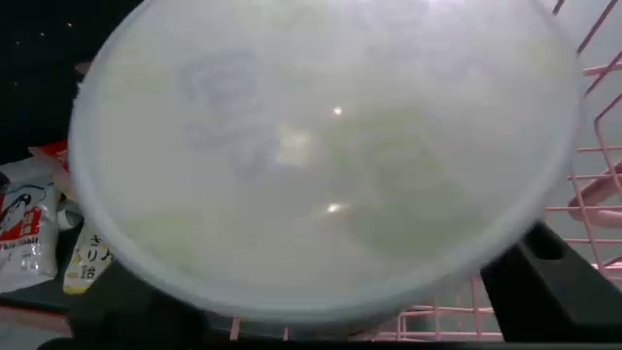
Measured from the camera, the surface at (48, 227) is 19.1 inches away.
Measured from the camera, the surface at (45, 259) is 18.6 inches away.
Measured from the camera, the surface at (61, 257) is 19.2 inches away.
